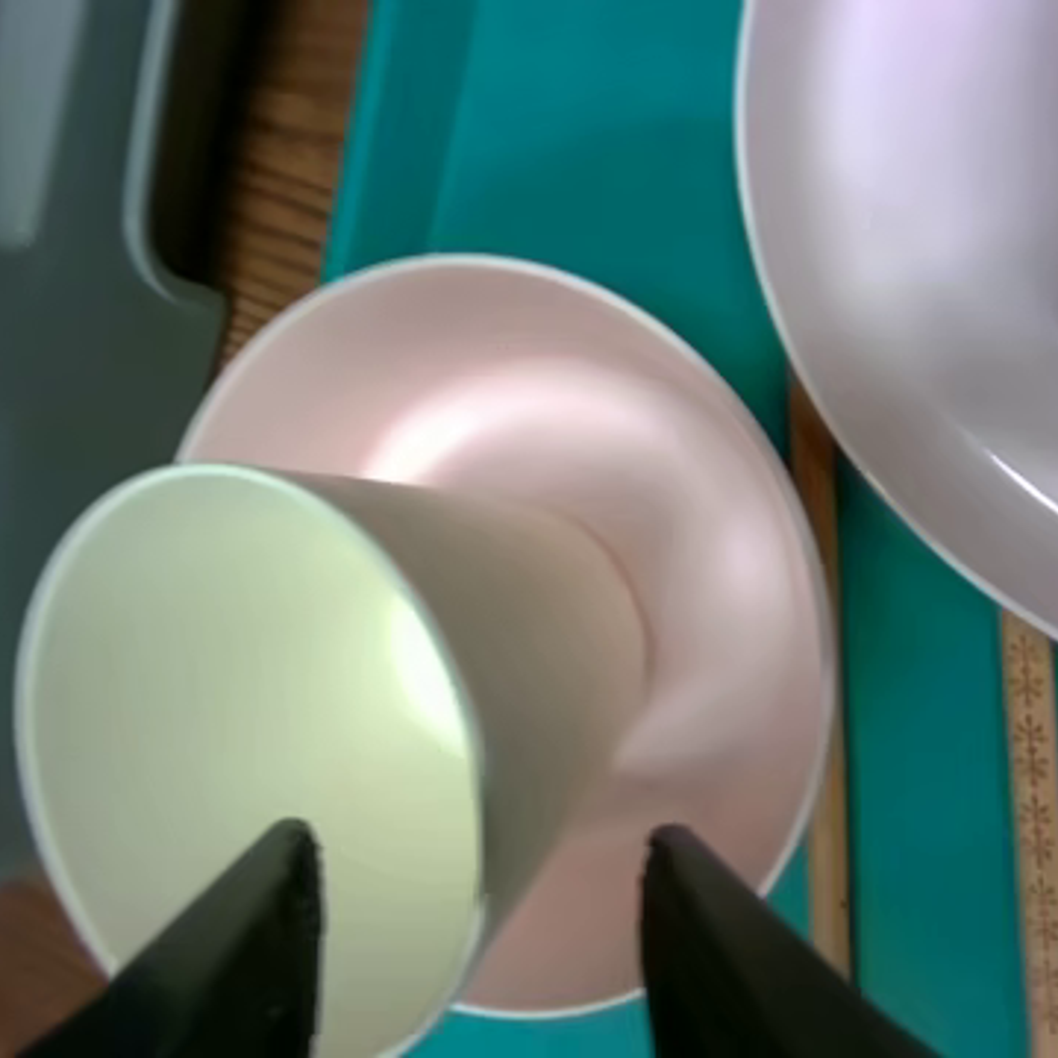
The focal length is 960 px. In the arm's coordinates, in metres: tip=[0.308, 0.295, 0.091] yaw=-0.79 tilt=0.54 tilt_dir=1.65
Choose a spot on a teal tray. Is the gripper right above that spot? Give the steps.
Teal tray: pixel (539, 136)
Going straight down, the gripper lands at: (525, 825)
Gap right in the picture ≈ -0.031 m
Gap up in the picture ≈ 0.102 m
Picture right, in the arm's axes = (cos(yaw), sin(yaw)) = (cos(-0.79), sin(-0.79)) = (0.704, -0.710)
Picture up, in the arm's axes = (-sin(yaw), cos(yaw)) = (0.710, 0.704)
Move = gap right × picture right + gap up × picture up = -0.031 × (0.704, -0.710) + 0.102 × (0.710, 0.704) = (0.051, 0.094) m
Goal = tip + move = (0.308, 0.295) + (0.051, 0.094) = (0.359, 0.389) m
Distance to move = √(0.051² + 0.094²) = 0.107 m
Lined up (within 0.02 m)? 0.107 ≥ 0.02, so no
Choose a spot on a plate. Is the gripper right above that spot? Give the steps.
Plate: pixel (462, 371)
Going straight down, the gripper lands at: (525, 825)
Gap right in the picture ≈ -0.036 m
Gap up in the picture ≈ 0.055 m
Picture right, in the arm's axes = (cos(yaw), sin(yaw)) = (cos(-0.79), sin(-0.79)) = (0.704, -0.710)
Picture up, in the arm's axes = (-sin(yaw), cos(yaw)) = (0.710, 0.704)
Move = gap right × picture right + gap up × picture up = -0.036 × (0.704, -0.710) + 0.055 × (0.710, 0.704) = (0.014, 0.064) m
Goal = tip + move = (0.308, 0.295) + (0.014, 0.064) = (0.322, 0.359) m
Distance to move = √(0.014² + 0.064²) = 0.066 m
Lined up (within 0.02 m)? 0.066 ≥ 0.02, so no
